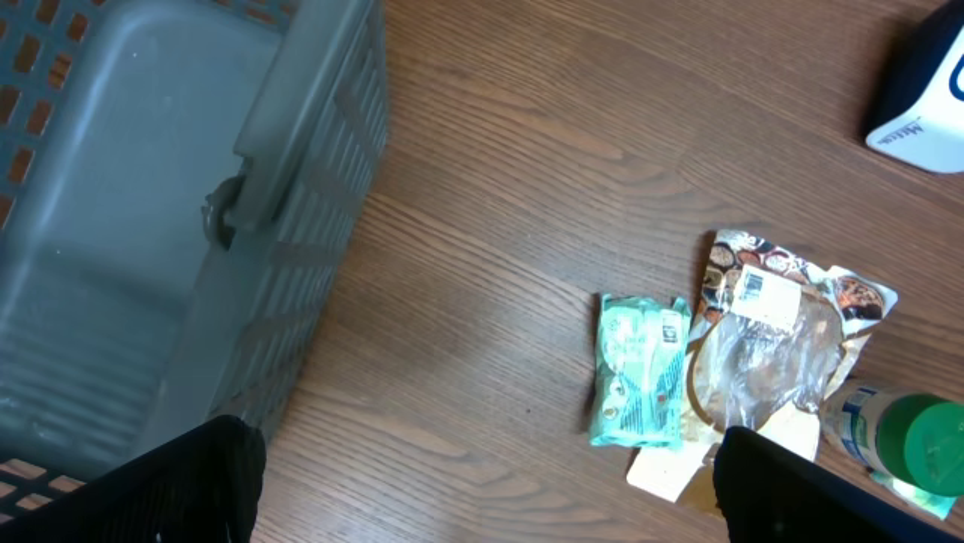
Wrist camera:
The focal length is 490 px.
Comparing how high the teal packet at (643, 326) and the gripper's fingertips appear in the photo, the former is higher.
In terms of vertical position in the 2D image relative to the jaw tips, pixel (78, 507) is further down.
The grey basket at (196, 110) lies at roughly 15.0 inches from the camera.
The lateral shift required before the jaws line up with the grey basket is 8.9 inches left.
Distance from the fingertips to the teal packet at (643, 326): 12.6 inches.
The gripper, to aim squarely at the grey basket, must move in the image up.
